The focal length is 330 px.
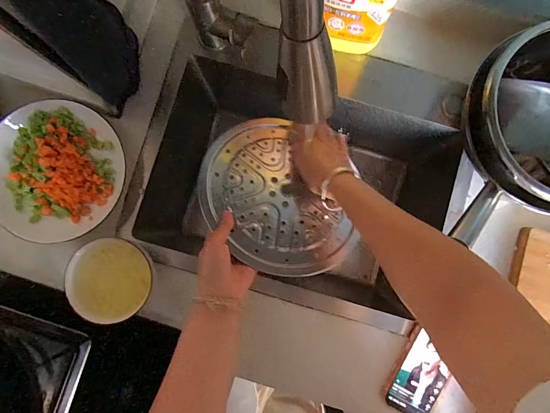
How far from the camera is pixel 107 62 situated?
0.444 meters

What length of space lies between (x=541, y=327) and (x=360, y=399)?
324 mm

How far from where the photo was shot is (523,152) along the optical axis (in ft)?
1.570

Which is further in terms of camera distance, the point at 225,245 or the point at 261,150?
the point at 261,150

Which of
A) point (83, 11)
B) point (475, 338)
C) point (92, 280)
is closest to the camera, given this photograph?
point (475, 338)

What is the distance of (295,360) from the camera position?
505 mm

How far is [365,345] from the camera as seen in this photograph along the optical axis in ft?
1.647

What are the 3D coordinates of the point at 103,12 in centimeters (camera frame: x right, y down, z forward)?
(-21.5, -24.4, 41.0)

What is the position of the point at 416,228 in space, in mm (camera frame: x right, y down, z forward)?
(149, 23, 344)

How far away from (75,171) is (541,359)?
581mm

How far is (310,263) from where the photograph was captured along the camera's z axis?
449mm

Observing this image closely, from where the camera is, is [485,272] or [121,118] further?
[121,118]

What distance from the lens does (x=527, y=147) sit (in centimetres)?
47.6

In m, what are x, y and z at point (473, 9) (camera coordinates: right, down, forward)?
(0.298, -0.294, 0.480)

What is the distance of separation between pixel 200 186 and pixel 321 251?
0.189 metres

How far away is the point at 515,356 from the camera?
0.824 feet

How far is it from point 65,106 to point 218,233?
0.331m

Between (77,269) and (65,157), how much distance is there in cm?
17.2

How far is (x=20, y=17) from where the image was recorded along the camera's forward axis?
328mm

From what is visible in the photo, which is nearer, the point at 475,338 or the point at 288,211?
the point at 475,338

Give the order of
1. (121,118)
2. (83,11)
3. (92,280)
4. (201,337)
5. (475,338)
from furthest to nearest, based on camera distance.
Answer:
(121,118), (92,280), (83,11), (201,337), (475,338)

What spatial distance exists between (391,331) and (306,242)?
0.195 m

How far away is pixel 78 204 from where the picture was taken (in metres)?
0.500
